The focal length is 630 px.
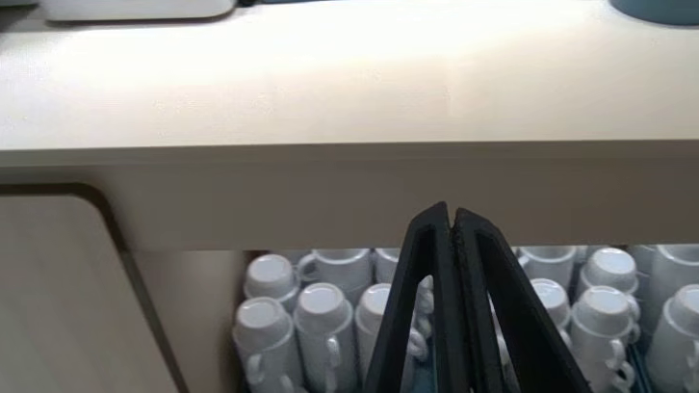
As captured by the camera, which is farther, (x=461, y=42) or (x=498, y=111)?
(x=461, y=42)

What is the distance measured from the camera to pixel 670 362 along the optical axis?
75.4cm

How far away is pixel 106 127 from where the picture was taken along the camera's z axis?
1.599 ft

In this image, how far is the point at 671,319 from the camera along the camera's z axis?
0.74 m

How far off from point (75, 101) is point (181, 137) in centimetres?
11.6

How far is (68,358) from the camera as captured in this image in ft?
2.00

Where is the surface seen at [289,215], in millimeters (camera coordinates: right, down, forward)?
(-46, 15, 493)

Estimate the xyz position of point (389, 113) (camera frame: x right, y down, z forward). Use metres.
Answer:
(0.031, -0.062, 0.477)

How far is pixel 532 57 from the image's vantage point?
1.771 ft

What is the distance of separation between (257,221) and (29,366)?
0.31 metres

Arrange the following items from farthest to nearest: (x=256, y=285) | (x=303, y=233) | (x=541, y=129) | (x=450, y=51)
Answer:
(x=256, y=285)
(x=450, y=51)
(x=303, y=233)
(x=541, y=129)

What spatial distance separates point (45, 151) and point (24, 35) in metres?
0.23

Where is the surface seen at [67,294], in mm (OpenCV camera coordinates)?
(-241, 85, 553)

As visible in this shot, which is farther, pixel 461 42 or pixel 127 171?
pixel 461 42

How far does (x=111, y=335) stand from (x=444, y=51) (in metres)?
0.40

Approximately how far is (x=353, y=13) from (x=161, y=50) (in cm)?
18.6

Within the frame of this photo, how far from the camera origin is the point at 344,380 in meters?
0.81

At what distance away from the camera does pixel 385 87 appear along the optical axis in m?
0.51

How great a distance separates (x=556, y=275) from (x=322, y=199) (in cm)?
43.4

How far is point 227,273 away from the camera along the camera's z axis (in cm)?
79.1

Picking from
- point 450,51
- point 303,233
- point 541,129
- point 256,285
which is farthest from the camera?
point 256,285

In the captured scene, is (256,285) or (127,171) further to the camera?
(256,285)

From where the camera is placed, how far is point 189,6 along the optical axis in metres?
0.64
